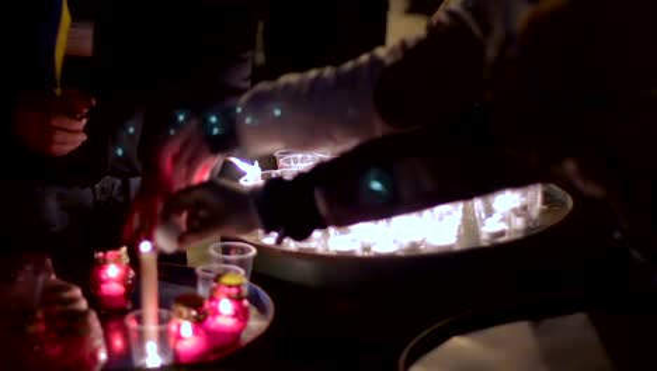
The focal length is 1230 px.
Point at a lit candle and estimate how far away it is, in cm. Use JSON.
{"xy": [149, 290], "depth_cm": 167.5}
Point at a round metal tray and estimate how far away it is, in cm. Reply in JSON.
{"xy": [388, 263], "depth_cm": 202.5}
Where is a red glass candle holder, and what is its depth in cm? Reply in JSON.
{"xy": [228, 309], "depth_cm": 182.6}
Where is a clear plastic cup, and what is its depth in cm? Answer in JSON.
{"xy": [235, 255], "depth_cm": 199.4}
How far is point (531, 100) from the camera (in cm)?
149.3
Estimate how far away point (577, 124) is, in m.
1.480
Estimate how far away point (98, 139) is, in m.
2.479
